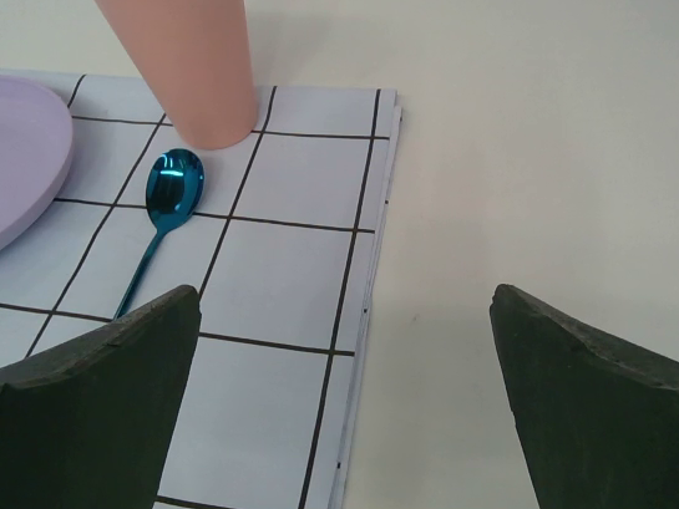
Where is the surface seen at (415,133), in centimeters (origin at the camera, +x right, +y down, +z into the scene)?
(5.7, -9.0, 35.8)

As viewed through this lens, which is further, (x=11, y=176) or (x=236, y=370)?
(x=11, y=176)

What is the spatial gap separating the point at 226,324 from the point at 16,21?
421mm

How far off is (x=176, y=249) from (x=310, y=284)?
0.090 meters

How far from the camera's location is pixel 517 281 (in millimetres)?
284

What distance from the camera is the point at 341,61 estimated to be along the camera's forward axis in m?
0.413

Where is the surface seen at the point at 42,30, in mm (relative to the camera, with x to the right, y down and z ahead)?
(-287, -217, 465)

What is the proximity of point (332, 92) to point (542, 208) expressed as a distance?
0.185m

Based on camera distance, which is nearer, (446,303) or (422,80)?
(446,303)

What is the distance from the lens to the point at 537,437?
0.115 meters

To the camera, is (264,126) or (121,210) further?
(264,126)

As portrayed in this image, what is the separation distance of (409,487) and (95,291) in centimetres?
20.9

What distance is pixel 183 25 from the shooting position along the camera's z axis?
0.262 metres

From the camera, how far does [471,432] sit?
0.781ft

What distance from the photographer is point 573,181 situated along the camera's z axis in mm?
325

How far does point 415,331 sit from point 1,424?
22.3 cm

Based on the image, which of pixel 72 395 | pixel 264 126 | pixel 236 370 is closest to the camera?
pixel 72 395

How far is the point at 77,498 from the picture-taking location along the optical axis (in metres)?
0.084

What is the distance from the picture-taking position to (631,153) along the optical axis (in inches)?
13.27

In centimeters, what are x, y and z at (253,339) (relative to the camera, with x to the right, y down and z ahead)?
(-4.7, 4.7, 27.1)

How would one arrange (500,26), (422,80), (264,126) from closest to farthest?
(264,126)
(422,80)
(500,26)

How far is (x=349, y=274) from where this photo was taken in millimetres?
291

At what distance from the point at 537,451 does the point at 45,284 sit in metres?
0.293
